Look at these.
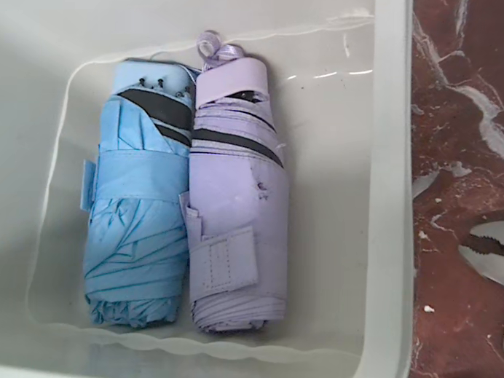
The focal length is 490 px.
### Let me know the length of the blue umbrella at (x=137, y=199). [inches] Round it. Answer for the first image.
7 inches

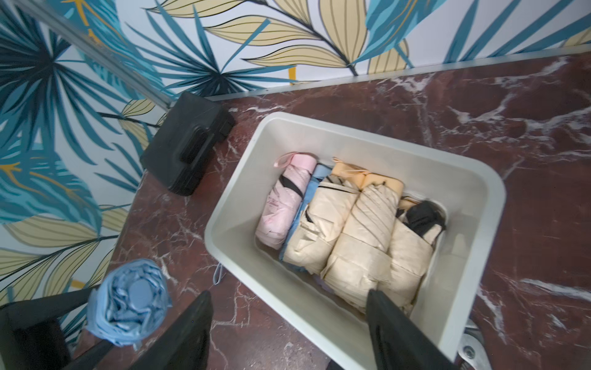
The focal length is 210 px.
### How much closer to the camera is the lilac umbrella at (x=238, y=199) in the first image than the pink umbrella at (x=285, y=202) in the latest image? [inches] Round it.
2 inches

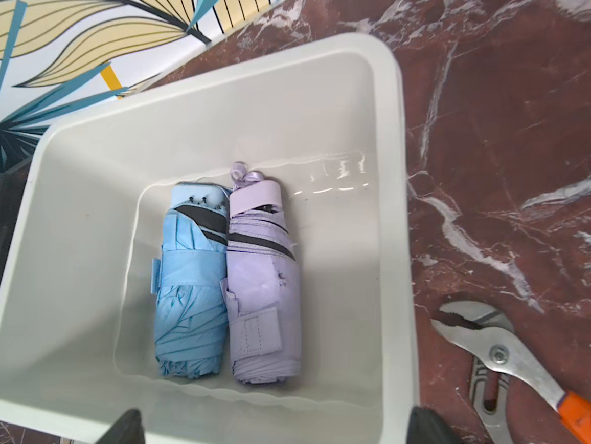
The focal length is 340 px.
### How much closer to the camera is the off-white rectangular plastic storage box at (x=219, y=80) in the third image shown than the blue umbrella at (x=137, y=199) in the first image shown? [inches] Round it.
3 inches

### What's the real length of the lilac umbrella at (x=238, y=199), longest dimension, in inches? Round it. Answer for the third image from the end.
7 inches

